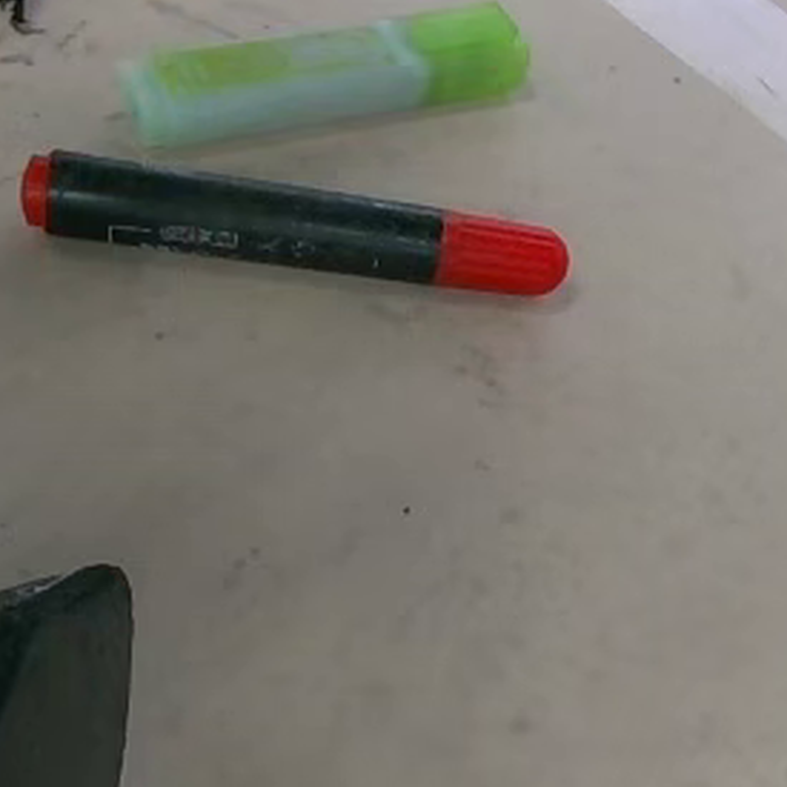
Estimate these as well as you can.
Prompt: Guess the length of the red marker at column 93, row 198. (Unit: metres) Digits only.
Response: 0.116

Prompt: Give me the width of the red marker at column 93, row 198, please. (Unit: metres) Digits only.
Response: 0.015

